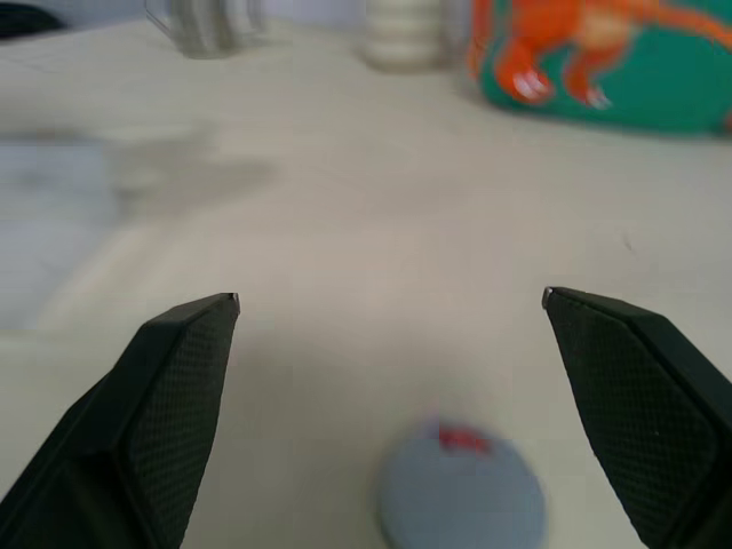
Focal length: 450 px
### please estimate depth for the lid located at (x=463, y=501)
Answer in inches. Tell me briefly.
Somewhere near 5.3 inches.

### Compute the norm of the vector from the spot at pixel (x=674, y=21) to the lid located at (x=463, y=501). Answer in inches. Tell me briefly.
About 14.4 inches.

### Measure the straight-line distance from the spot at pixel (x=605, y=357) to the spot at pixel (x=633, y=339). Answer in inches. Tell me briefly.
That's roughly 0.3 inches.

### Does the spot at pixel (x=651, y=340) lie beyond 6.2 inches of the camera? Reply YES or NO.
NO

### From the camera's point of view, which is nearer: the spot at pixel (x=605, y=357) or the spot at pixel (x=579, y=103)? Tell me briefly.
The spot at pixel (x=605, y=357), it seems.

